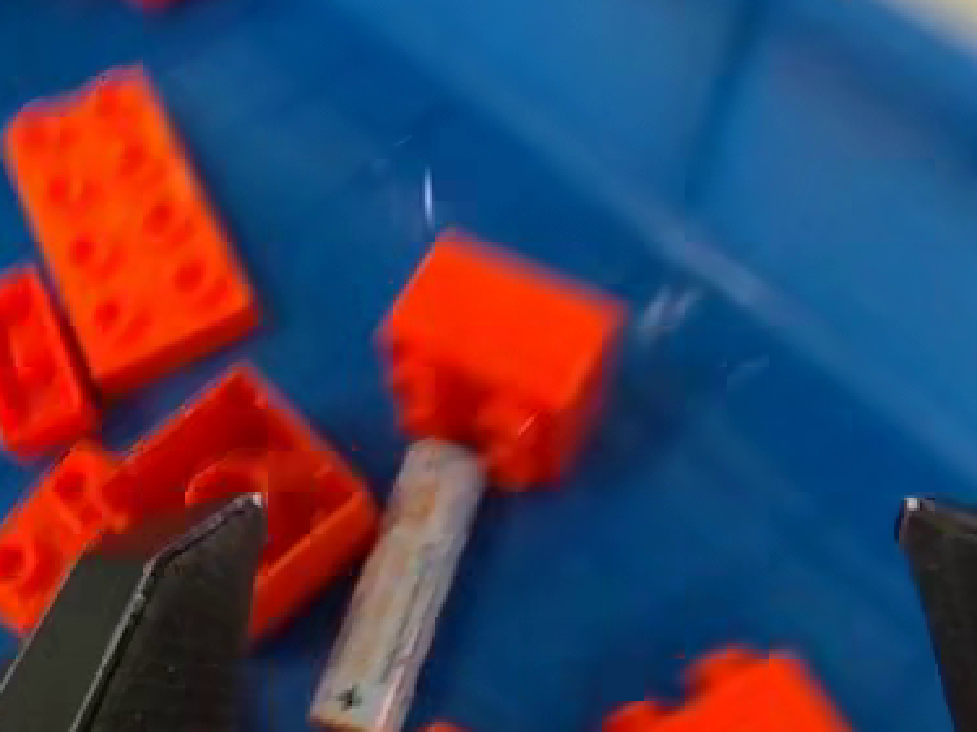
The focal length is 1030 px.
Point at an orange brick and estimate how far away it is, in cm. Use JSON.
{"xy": [493, 352], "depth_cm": 15.4}
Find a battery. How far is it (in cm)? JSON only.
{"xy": [397, 590], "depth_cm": 15.6}
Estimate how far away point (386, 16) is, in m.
0.212
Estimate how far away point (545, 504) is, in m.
0.168
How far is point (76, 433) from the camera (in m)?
0.179
